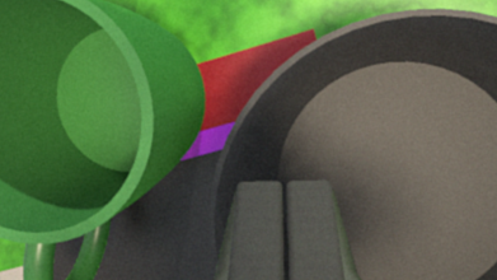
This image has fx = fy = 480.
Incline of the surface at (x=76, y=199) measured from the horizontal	87°
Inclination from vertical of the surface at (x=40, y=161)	4°
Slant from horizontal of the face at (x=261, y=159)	71°
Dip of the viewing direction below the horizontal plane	76°
